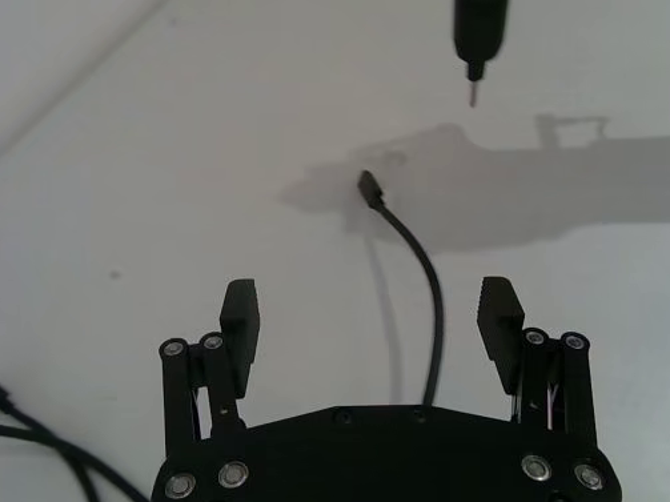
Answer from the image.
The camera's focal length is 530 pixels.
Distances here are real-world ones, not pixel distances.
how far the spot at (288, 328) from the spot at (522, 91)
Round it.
29 cm
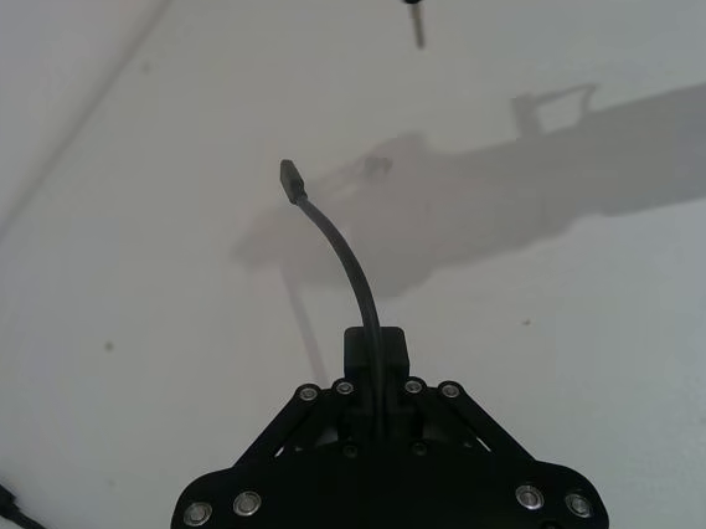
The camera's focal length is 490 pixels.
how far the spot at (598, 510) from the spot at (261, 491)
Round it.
7 cm
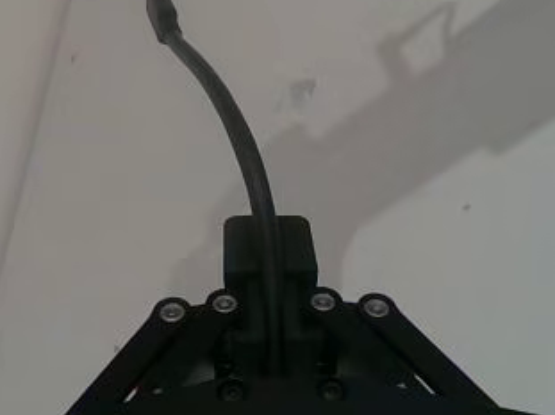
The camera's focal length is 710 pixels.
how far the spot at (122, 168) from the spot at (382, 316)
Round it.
36 cm
